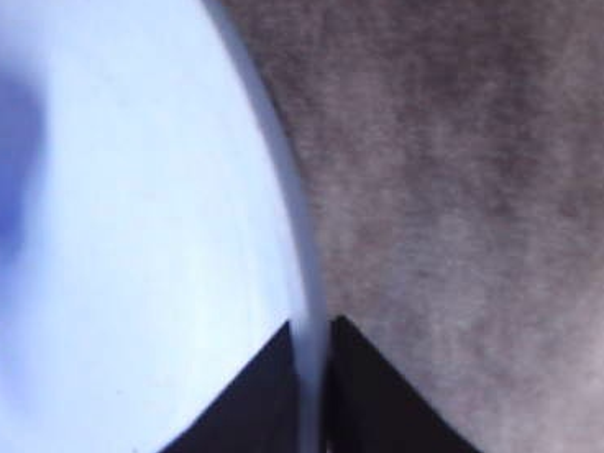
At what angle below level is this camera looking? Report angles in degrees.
52°.

